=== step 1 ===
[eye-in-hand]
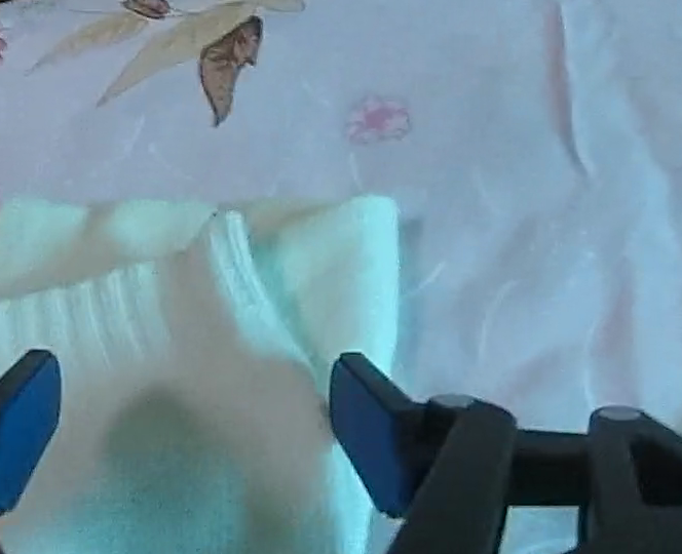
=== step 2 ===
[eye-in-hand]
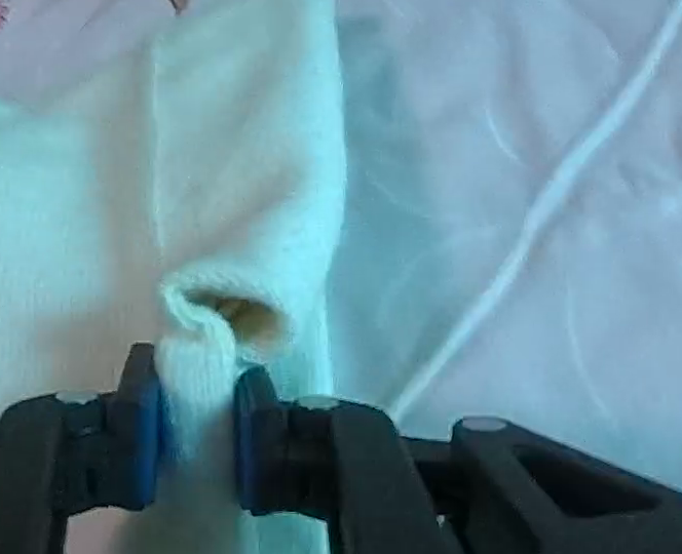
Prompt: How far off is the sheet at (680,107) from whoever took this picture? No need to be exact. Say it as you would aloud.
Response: two hundred six millimetres

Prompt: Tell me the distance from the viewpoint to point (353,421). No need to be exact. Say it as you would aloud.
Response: ninety-nine millimetres

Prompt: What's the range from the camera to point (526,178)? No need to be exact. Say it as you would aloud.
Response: two hundred eight millimetres

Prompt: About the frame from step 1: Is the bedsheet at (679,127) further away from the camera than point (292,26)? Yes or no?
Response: no

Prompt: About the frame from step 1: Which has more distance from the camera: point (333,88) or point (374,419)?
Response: point (333,88)

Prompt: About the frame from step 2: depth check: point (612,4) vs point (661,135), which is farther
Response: point (612,4)

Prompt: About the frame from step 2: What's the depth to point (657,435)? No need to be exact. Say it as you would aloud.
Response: one hundred fifty-five millimetres

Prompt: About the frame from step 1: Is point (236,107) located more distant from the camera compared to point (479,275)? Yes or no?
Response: yes

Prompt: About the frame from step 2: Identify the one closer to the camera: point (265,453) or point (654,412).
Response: point (265,453)

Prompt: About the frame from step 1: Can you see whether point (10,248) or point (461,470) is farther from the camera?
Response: point (10,248)

